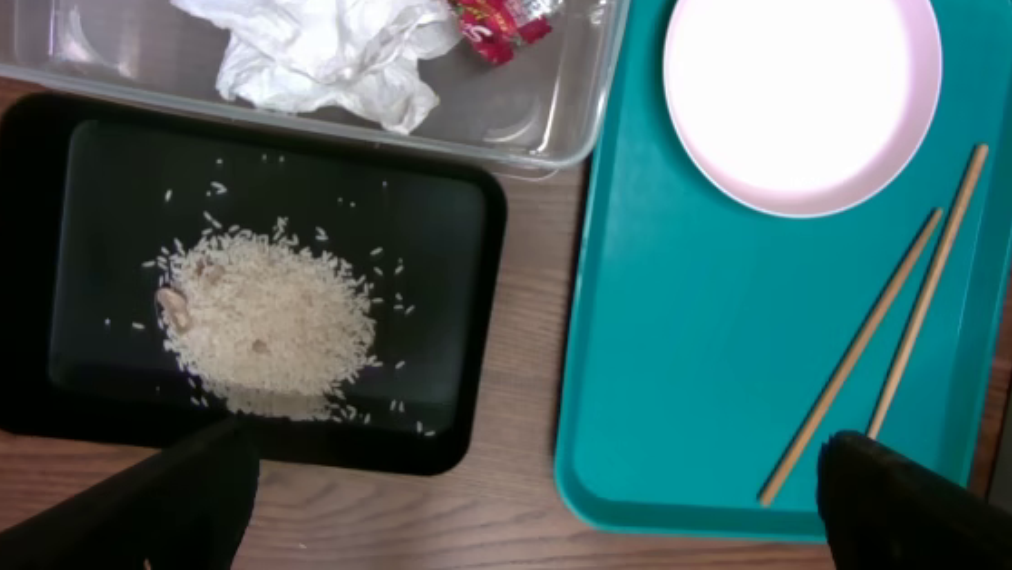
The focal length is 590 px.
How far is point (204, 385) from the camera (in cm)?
36.7
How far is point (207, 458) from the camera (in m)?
0.08
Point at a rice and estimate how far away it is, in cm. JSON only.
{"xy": [274, 340], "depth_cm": 36.9}
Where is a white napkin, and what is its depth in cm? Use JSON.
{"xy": [327, 0], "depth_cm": 33.0}
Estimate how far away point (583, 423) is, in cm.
39.9
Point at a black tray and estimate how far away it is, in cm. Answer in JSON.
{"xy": [80, 378], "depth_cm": 36.0}
